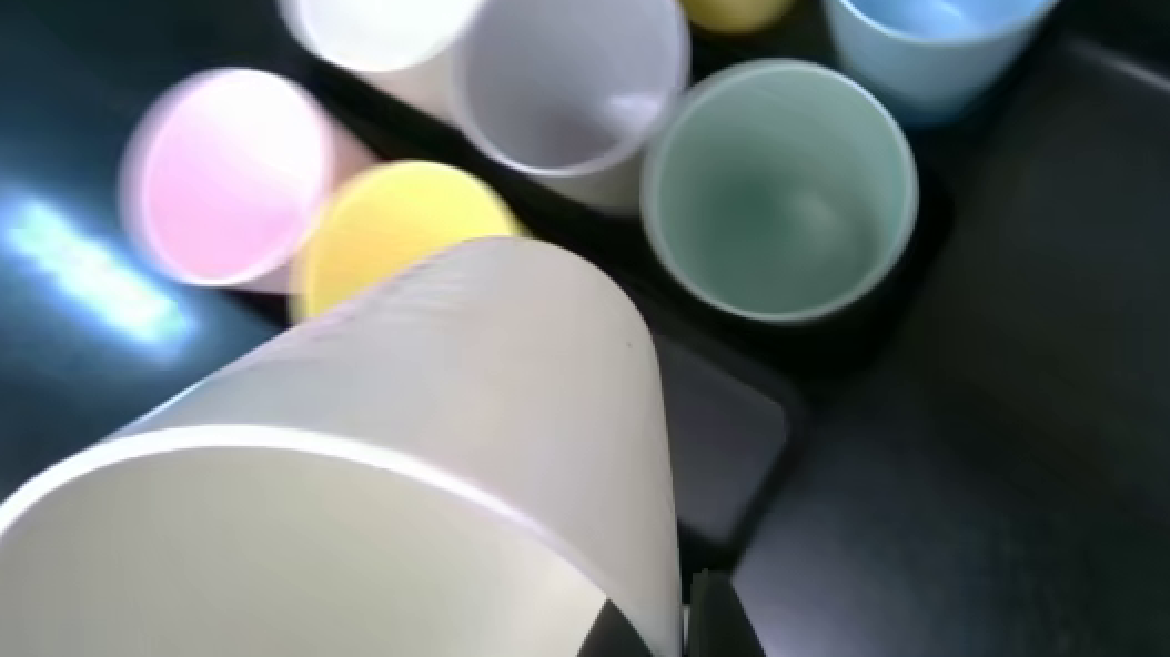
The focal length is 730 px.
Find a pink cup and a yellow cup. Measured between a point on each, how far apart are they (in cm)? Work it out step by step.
Pink cup: pixel (238, 163), depth ≈ 26.1 cm
Yellow cup: pixel (416, 207), depth ≈ 23.5 cm
Difference across the image ≈ 7.7 cm
Depth difference = 26.1 - 23.5 = 2.6 cm
Straight-line distance = √(difference across the image² + depth difference²) = √(7.7² + 2.6²) = 8.1 cm
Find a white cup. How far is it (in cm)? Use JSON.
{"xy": [316, 567], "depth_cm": 12.3}
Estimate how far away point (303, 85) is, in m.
0.34
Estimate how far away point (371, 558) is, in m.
0.13
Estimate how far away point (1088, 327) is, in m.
0.27
